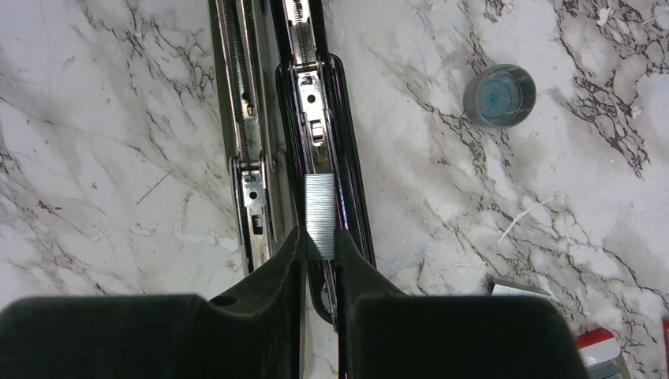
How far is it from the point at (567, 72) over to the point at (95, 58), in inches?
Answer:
Best guess: 10.4 inches.
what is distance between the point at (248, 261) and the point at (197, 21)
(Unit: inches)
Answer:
I get 5.3 inches.
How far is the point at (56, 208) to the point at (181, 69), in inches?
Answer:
They're about 4.6 inches apart.
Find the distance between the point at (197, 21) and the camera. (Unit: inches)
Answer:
Depth: 7.3 inches.
